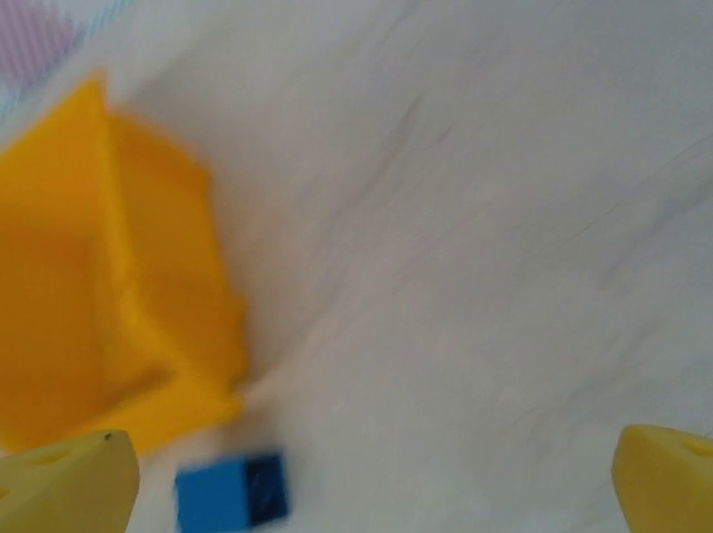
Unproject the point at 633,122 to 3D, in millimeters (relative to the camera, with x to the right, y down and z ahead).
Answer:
(116, -60, 209)

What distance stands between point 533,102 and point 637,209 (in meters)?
0.07

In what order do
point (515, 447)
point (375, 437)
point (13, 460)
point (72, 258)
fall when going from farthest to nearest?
1. point (72, 258)
2. point (375, 437)
3. point (515, 447)
4. point (13, 460)

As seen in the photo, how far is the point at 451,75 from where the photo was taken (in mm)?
254

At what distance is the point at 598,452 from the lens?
7.33 inches

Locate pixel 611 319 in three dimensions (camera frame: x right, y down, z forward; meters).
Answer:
(0.100, 0.021, 0.195)

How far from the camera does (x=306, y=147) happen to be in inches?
11.25

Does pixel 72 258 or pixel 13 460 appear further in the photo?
pixel 72 258

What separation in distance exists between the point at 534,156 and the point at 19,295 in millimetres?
285

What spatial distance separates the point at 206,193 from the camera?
0.31m

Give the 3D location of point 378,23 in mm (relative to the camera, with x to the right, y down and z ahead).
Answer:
(12, -137, 284)

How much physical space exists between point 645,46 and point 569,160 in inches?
2.30

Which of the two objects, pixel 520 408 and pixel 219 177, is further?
pixel 219 177

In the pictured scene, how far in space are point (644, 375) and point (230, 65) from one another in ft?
0.97

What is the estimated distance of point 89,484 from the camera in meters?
0.08

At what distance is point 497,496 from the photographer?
0.652 ft

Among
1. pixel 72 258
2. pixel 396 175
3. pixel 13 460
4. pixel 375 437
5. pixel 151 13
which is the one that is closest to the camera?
pixel 13 460

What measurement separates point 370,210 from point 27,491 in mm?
203

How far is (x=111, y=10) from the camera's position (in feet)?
1.40

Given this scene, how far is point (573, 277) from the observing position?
205 millimetres

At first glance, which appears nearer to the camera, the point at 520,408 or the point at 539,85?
the point at 520,408

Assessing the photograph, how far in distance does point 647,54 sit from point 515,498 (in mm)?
193

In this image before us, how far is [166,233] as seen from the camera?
0.25 m
